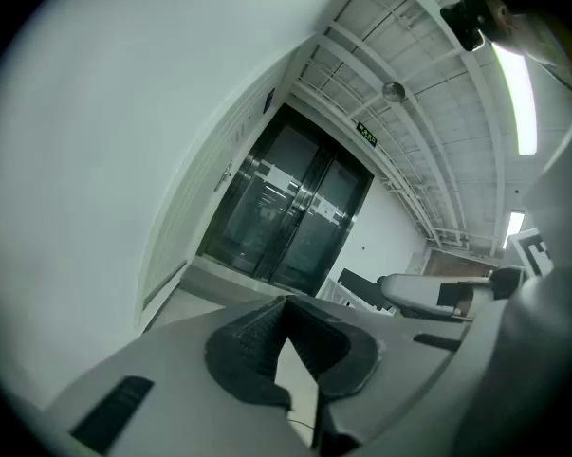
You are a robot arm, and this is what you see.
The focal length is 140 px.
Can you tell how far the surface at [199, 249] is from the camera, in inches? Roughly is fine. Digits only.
65
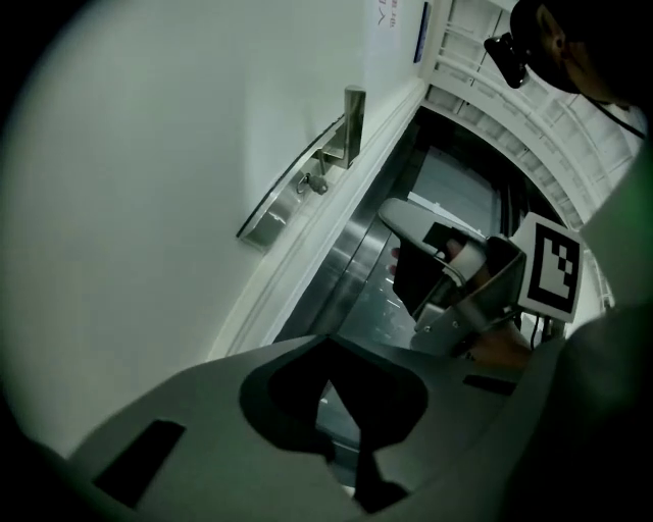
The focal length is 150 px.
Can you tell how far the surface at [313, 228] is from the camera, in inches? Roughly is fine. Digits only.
12
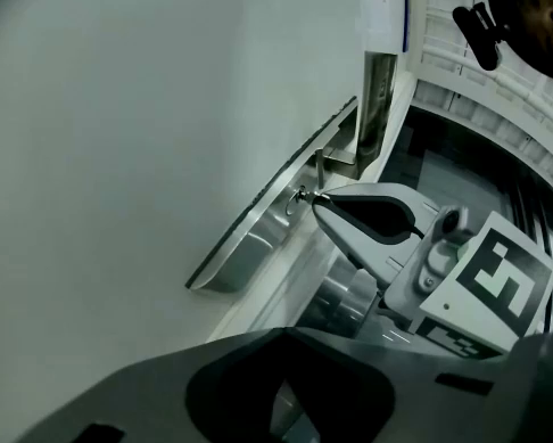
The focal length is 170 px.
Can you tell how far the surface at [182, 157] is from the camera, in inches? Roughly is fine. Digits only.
4
